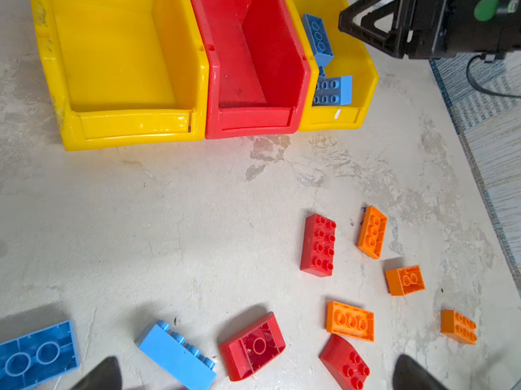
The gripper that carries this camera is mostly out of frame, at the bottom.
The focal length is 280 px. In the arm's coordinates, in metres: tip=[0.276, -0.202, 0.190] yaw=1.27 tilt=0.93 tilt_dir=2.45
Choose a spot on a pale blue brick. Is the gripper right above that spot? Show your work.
Pale blue brick: pixel (176, 360)
Spot straight below the gripper: (174, 342)
Gap right in the picture ≈ 0.003 m
Gap up in the picture ≈ -0.012 m
Picture right, in the arm's axes = (cos(yaw), sin(yaw)) = (cos(1.27), sin(1.27)) = (0.296, 0.955)
Picture up, in the arm's axes = (-sin(yaw), cos(yaw)) = (-0.955, 0.296)
Move = gap right × picture right + gap up × picture up = 0.003 × (0.296, 0.955) + (-0.012) × (-0.955, 0.296) = (0.012, -0.001) m
Goal = tip + move = (0.276, -0.202) + (0.012, -0.001) = (0.288, -0.203) m
Distance to move = √(0.012² + (-0.001)²) = 0.012 m
Lined up (within 0.02 m)? 0.012 < 0.02, so yes
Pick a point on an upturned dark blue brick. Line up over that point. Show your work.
Upturned dark blue brick: pixel (11, 364)
Spot straight below the gripper: (174, 342)
Gap right in the picture ≈ -0.099 m
Gap up in the picture ≈ -0.011 m
Picture right, in the arm's axes = (cos(yaw), sin(yaw)) = (cos(1.27), sin(1.27)) = (0.296, 0.955)
Picture up, in the arm's axes = (-sin(yaw), cos(yaw)) = (-0.955, 0.296)
Move = gap right × picture right + gap up × picture up = -0.099 × (0.296, 0.955) + (-0.011) × (-0.955, 0.296) = (-0.019, -0.098) m
Goal = tip + move = (0.276, -0.202) + (-0.019, -0.098) = (0.257, -0.300) m
Distance to move = √((-0.019)² + (-0.098)²) = 0.100 m
Lined up already (within 0.02 m)? 0.100 ≥ 0.02, so no
